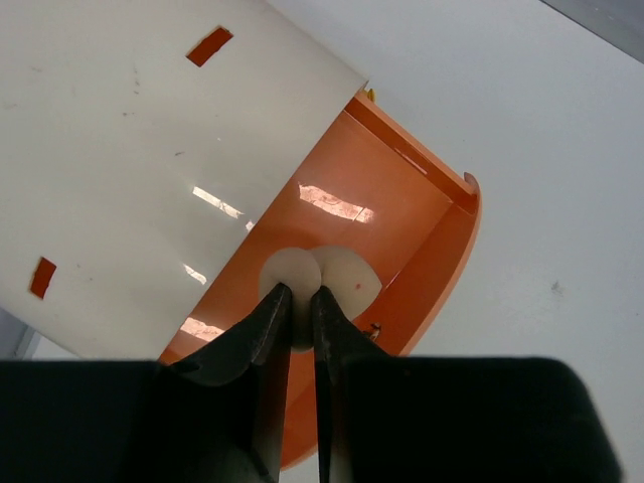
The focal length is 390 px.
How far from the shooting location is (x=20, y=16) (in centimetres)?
13.7

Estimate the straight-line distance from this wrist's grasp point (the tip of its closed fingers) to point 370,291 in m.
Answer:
0.031

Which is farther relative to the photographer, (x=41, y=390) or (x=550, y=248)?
(x=550, y=248)

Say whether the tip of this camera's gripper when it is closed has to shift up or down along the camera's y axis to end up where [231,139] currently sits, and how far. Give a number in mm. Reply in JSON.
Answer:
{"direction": "up", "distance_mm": 57}

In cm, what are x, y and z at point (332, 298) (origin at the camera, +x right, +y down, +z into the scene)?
(0.5, 1.6, 12.8)

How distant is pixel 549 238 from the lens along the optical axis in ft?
1.404

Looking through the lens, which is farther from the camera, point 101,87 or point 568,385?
point 101,87

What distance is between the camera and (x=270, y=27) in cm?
16.5

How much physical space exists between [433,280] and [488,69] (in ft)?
1.040

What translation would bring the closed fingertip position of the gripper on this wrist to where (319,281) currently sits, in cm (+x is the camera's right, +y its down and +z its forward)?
(0.6, -0.4, -0.2)

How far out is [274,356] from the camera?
9.4 cm

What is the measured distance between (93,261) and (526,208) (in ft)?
1.369

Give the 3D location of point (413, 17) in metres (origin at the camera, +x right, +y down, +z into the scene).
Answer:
(0.096, -0.231, 0.391)

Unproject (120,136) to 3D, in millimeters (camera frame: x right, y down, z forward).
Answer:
(-71, -40, 140)

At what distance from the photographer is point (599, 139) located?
0.421 metres

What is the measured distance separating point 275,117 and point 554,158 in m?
0.385

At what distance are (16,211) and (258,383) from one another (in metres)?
0.129

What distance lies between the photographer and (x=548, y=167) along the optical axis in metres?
0.419

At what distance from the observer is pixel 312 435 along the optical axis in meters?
0.202

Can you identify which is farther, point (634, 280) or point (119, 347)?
point (634, 280)

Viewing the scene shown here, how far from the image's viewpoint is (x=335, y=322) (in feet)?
0.336

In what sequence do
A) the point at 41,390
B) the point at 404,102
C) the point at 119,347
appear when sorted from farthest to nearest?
the point at 404,102 → the point at 119,347 → the point at 41,390

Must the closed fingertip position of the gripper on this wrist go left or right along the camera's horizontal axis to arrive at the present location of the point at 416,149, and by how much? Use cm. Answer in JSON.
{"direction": "right", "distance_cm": 5.5}

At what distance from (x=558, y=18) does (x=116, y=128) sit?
461 millimetres

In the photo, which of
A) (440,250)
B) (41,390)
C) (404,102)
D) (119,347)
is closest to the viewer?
(41,390)

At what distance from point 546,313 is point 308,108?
0.404 meters

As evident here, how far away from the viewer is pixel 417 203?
220 mm
